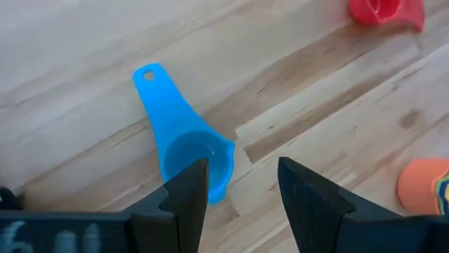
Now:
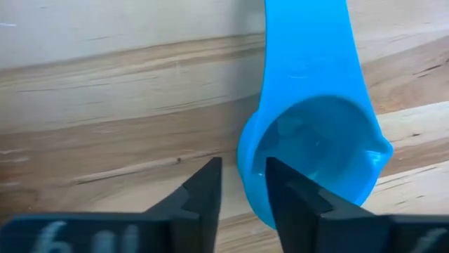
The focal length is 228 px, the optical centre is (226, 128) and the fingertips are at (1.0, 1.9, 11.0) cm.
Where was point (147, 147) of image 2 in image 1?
[124, 184]
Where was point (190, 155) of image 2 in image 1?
[145, 181]
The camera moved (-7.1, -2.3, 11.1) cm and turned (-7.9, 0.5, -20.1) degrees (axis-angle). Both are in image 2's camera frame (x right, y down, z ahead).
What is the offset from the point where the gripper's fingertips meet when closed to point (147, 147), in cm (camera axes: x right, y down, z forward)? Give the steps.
Same point in image 1: (124, 184)
Lens distortion: small
With the camera's turn undone = (124, 184) rotated by (7.9, -0.5, 20.1) degrees = (115, 114)
Disparity in y = 114 - 147 = -33 px
Pixels from centre = 114 - 128 = -14 px
Depth = (focal length · move down - pixels from centre · move ahead) / disparity = (228 · (-2.3) - (-14) · 11.1) / (-33) = (-524.4 - (-155.4)) / (-33) = -369 / (-33) = 11.2 cm
Right of the camera = (x - centre x) · depth / focal length = (147 - 226) · 11.2 / 228 = -3.9 cm
Down from the camera = (y - centre y) · depth / focal length = (147 - 128) · 11.2 / 228 = 0.9 cm
From the fingertips = (right, down, depth) - fingertips = (-3.9, 0.9, 11.2) - (1.0, 1.9, 11.0) = (-4.9, -1.0, 0.2) cm
Between the fingers? maybe
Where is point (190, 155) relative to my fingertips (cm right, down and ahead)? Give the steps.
Same point in image 1: (145, 181)
Lens distortion: small
With the camera's turn undone = (145, 181) rotated by (7.9, -0.5, 20.1) degrees = (136, 119)
Disparity in x = 136 - 190 = -54 px
Pixels from centre = 136 - 226 = -90 px
Depth = (focal length · move right - pixels from centre · move ahead) / disparity = (228 · (-7.1) - (-90) · 11.1) / (-54) = (-1618.8 - (-999)) / (-54) = -619.8 / (-54) = 11.5 cm
Right of the camera = (x - centre x) · depth / focal length = (190 - 226) · 11.5 / 228 = -1.8 cm
Down from the camera = (y - centre y) · depth / focal length = (155 - 128) · 11.5 / 228 = 1.4 cm
From the fingertips = (right, down, depth) - fingertips = (-1.8, 1.4, 11.5) - (1.0, 1.9, 11.0) = (-2.8, -0.5, 0.5) cm
Between the fingers? maybe
